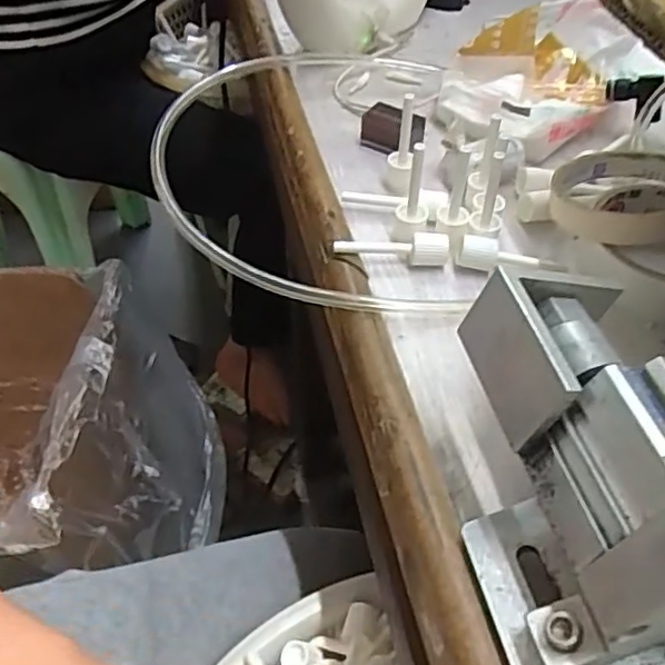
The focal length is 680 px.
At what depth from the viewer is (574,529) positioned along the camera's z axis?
0.22 m

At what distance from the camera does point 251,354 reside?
3.488ft

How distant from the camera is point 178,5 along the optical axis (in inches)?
40.23

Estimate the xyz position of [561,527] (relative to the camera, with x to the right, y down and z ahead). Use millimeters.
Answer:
(75, 64, 220)

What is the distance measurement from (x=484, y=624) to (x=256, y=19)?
20.06 inches

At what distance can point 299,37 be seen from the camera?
0.57m

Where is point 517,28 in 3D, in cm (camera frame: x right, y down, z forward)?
(13.0, -21.3, 46.7)

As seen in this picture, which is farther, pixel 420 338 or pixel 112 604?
pixel 112 604

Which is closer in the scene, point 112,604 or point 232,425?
point 112,604

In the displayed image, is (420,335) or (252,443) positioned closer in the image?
(420,335)

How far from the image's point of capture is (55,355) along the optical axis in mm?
848

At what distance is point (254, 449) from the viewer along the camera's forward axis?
107.8cm

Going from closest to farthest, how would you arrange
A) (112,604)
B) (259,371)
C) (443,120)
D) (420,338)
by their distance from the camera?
(420,338) → (112,604) → (443,120) → (259,371)

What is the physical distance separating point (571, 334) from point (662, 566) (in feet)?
0.29

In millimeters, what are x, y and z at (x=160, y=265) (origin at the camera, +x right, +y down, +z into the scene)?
(-377, -148, 1507)

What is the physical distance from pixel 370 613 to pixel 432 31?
0.48 meters

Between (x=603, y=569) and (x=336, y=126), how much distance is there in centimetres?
38.3

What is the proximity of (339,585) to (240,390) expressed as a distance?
26.89 inches

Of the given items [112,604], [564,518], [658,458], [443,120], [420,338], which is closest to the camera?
[658,458]

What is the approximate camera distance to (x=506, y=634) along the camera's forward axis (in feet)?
0.79

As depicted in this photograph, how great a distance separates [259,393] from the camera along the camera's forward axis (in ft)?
3.55

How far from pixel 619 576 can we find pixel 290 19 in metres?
0.51

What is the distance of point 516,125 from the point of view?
447mm
